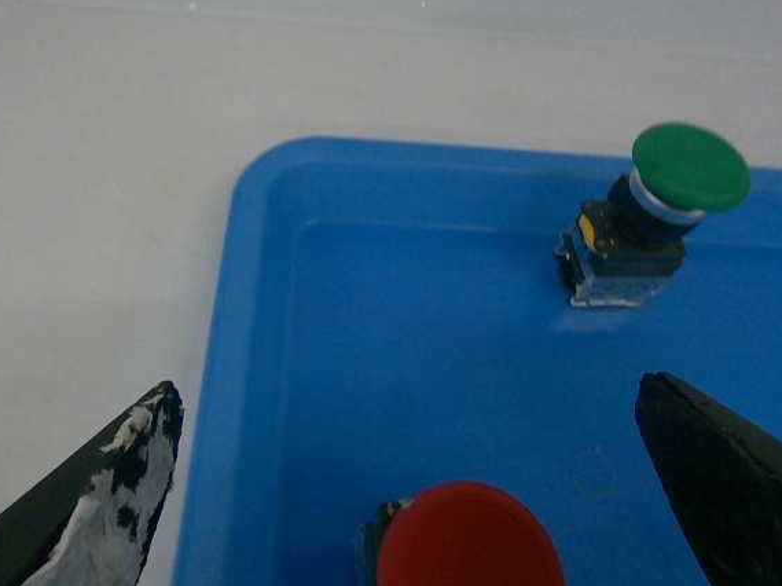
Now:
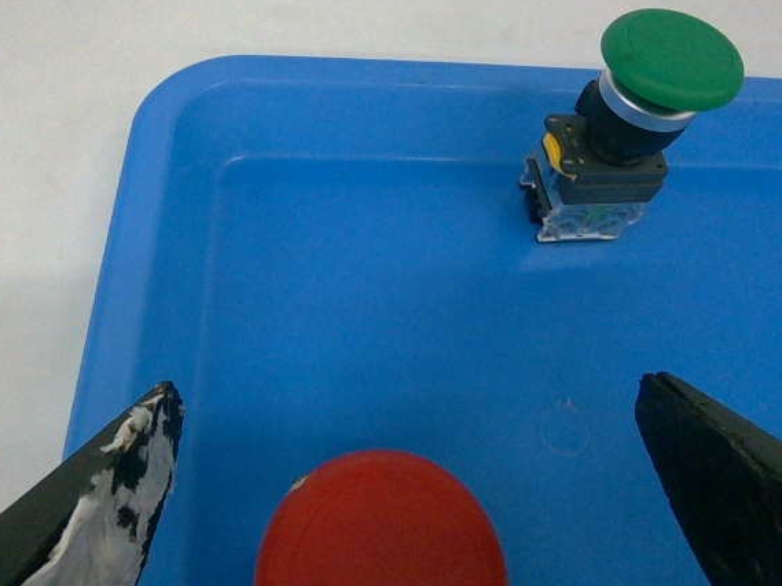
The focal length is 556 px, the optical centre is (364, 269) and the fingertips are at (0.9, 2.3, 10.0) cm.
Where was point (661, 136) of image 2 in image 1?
[680, 228]
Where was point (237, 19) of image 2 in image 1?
[306, 95]
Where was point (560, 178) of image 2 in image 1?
[592, 254]
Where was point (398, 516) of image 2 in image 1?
[483, 532]
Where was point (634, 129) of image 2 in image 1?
[657, 221]
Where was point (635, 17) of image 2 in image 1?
[661, 130]
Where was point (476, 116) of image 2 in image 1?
[518, 194]
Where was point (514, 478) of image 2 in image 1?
[552, 515]
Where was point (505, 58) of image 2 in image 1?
[541, 139]
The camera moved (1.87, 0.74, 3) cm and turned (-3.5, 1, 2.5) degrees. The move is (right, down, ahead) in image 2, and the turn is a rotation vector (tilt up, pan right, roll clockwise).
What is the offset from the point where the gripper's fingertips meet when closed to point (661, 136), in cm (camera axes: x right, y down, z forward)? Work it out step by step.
In image 1: (680, 228)
Lens distortion: small
With the camera's turn undone = (680, 228) rotated by (3.5, -1, -2.5) degrees = (667, 181)
Disparity in y = 181 - 136 = 45 px
Pixels from centre = 181 - 269 = -88 px
Depth = (focal length * move down - pixels from centre * move ahead) / disparity = (556 * 0.74 - (-88) * 3) / 45 = (411.44 - (-264)) / 45 = 675.44 / 45 = 15.0 cm
Right of the camera = (x - centre x) * depth / focal length = (661 - 364) * 15.0 / 556 = 8.0 cm
Down from the camera = (y - centre y) * depth / focal length = (136 - 269) * 15.0 / 556 = -3.6 cm
From the fingertips = (right, down, depth) - fingertips = (8.0, -3.6, 15.0) - (0.9, 2.3, 10.0) = (7.1, -5.9, 5.0) cm
Between the fingers? no
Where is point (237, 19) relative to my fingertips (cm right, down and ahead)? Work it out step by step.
In image 1: (306, 95)
Lens distortion: small
With the camera's turn undone = (306, 95) rotated by (3.5, -1, -2.5) degrees = (286, 60)
Disparity in x = 286 - 237 = 49 px
Pixels from centre = 286 - 364 = -78 px
Depth = (focal length * move right - pixels from centre * move ahead) / disparity = (556 * 1.87 - (-78) * 3) / 49 = (1039.72 - (-234)) / 49 = 1273.72 / 49 = 26.0 cm
Right of the camera = (x - centre x) * depth / focal length = (237 - 364) * 26.0 / 556 = -5.9 cm
Down from the camera = (y - centre y) * depth / focal length = (19 - 269) * 26.0 / 556 = -11.7 cm
From the fingertips = (right, down, depth) - fingertips = (-5.9, -11.7, 26.0) - (0.9, 2.3, 10.0) = (-6.8, -14.0, 16.0) cm
Between the fingers? no
